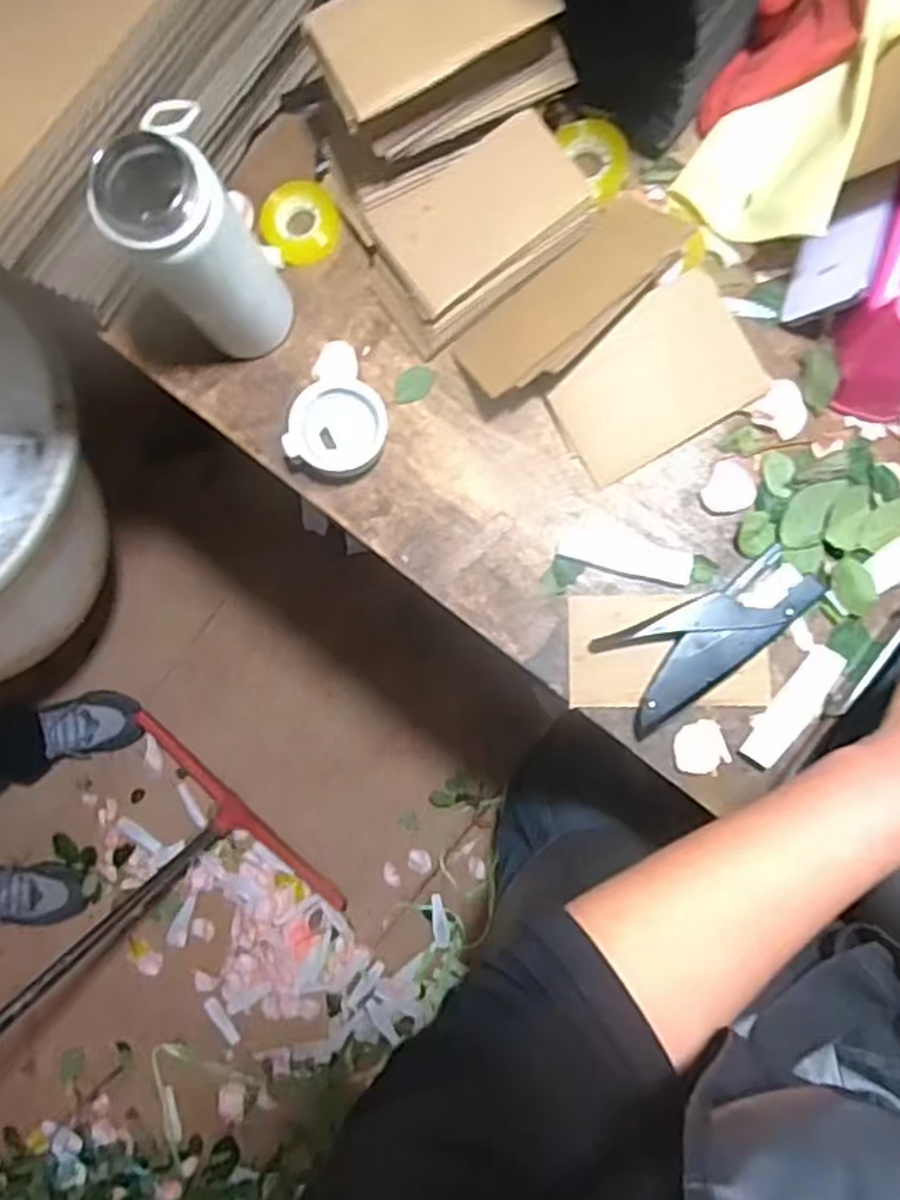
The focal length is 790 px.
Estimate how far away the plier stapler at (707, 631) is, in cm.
54.0
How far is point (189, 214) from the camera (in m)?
0.48
